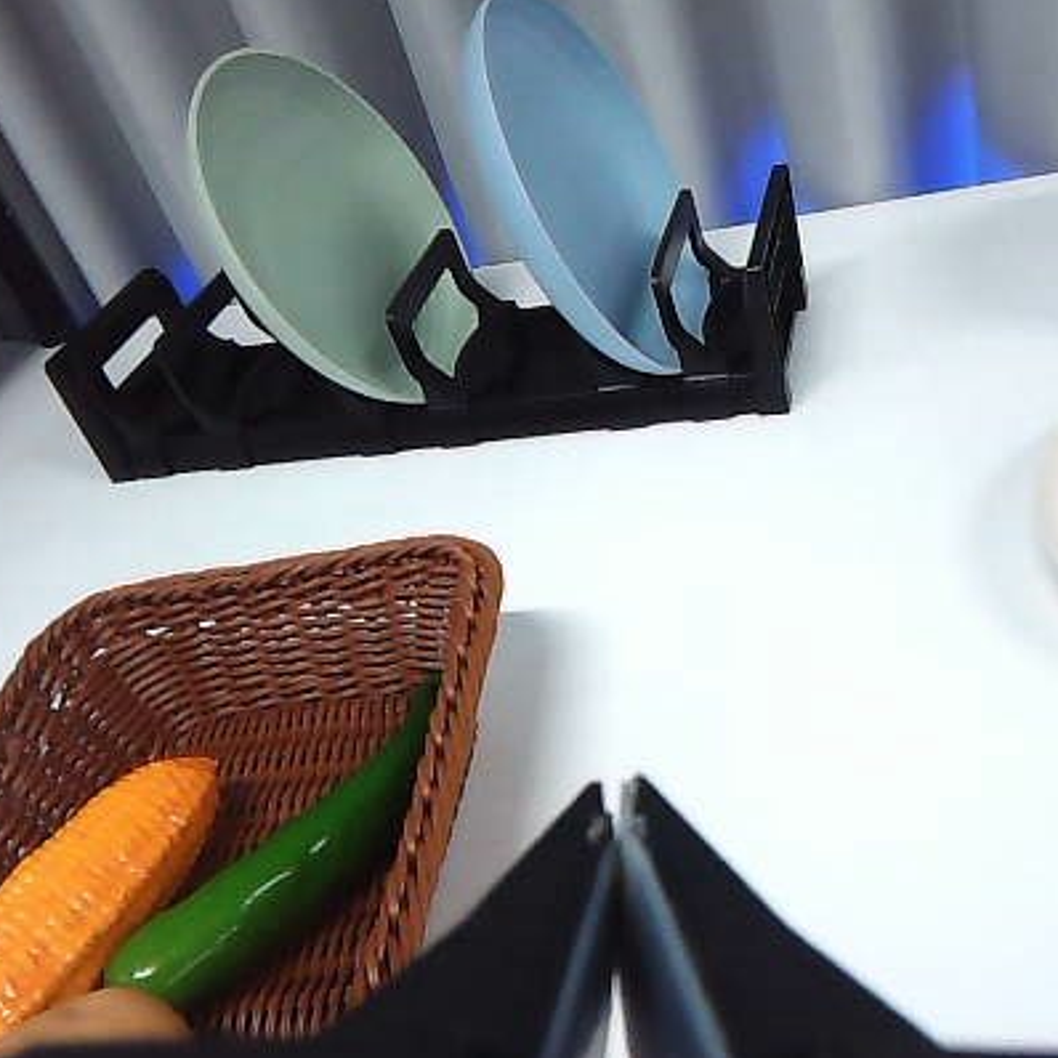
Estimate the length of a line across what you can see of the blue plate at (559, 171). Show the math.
Physical size ~ 19.4 cm
Opposite edges: (481, 0), (683, 374)
Size in pixels = sqrt((683 - 481)**2 + (374 - 0)**2) = 425 px
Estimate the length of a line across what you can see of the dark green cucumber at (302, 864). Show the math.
Physical size ~ 3.0 cm
Opposite edges: (275, 832), (335, 902)
Size in pixels = sqrt((335 - 275)**2 + (902 - 832)**2) = 92 px
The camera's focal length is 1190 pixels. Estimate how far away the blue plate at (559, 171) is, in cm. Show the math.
Depth = focal length * physical size / size in pixels = 1190 * 19.4 / 425 = 54.3 cm
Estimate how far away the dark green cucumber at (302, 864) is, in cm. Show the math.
Depth = focal length * physical size / size in pixels = 1190 * 3.0 / 92 = 38.8 cm
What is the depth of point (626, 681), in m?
0.478
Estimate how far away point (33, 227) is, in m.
0.869
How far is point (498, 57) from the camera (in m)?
0.555
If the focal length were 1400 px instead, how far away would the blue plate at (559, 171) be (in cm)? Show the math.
Depth = focal length * physical size / size in pixels = 1400 * 19.4 / 425 = 63.9 cm
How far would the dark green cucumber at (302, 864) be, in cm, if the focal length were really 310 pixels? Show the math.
Depth = focal length * physical size / size in pixels = 310 * 3.0 / 92 = 10.1 cm
